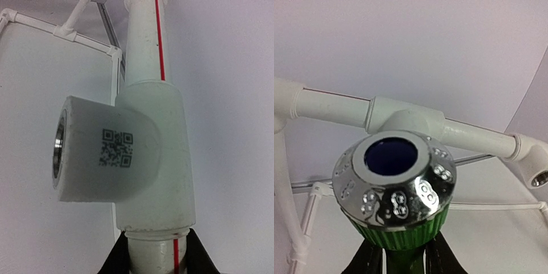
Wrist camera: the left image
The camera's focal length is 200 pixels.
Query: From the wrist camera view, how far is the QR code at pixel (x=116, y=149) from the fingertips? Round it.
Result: That's about 6 centimetres.
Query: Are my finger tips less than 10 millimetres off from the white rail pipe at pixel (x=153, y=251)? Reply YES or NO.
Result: NO.
